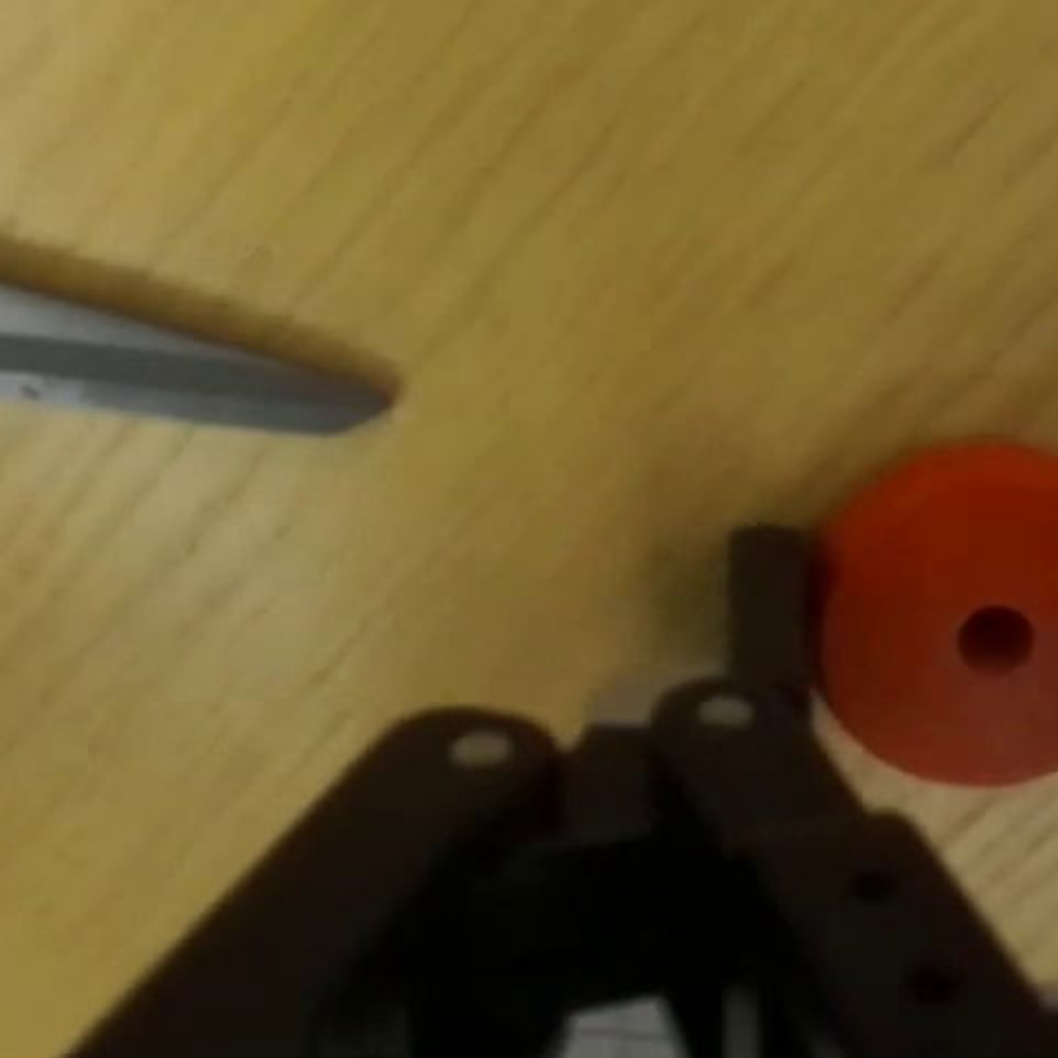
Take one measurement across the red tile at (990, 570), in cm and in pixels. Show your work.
Physical size ≈ 3.6 cm
Endpoints: (990, 441), (990, 786)
Size in pixels = 786 − 441 = 345 px
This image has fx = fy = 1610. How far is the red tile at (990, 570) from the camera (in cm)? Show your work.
Depth = focal length × physical size ÷ size in pixels = 1610 × 3.6 ÷ 345 = 16.8 cm
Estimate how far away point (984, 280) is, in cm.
15.8
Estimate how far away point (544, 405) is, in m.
0.161
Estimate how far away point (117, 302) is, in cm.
15.5
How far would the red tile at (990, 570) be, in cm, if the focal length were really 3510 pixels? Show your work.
Depth = focal length × physical size ÷ size in pixels = 3510 × 3.6 ÷ 345 = 36.6 cm
